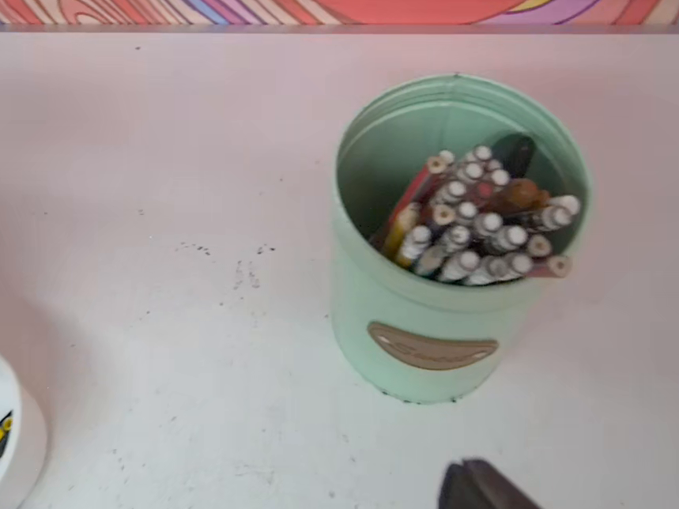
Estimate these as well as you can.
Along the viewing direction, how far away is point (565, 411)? 36.9 cm.
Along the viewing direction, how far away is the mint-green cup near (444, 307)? 24.3 cm.
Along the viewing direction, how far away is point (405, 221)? 21.7 cm.
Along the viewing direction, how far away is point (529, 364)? 37.9 cm.
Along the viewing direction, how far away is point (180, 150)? 45.4 cm.
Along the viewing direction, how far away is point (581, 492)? 35.0 cm.
